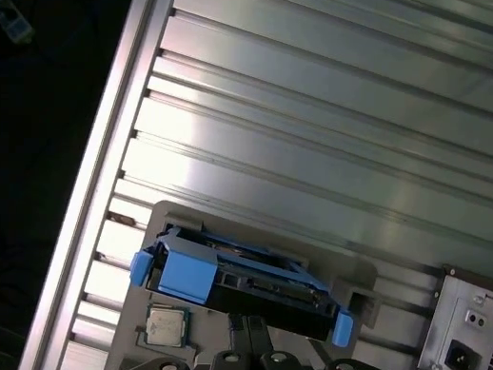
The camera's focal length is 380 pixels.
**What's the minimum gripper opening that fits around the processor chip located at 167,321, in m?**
0.034

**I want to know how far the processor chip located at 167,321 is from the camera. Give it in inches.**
13.0

